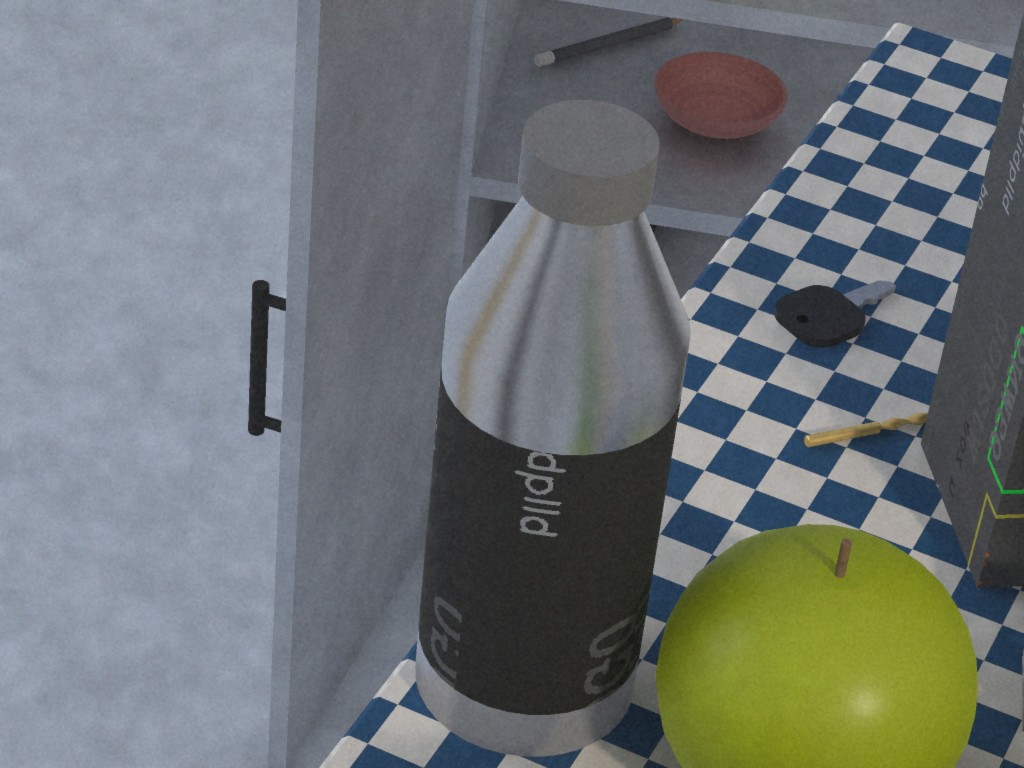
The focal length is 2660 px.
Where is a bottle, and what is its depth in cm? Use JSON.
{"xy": [553, 446], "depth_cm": 59.9}
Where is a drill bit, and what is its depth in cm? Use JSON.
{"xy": [862, 430], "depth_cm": 76.9}
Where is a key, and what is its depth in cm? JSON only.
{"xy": [828, 312], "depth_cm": 81.2}
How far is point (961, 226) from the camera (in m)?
0.859
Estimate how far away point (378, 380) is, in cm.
185.2
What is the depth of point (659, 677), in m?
0.638
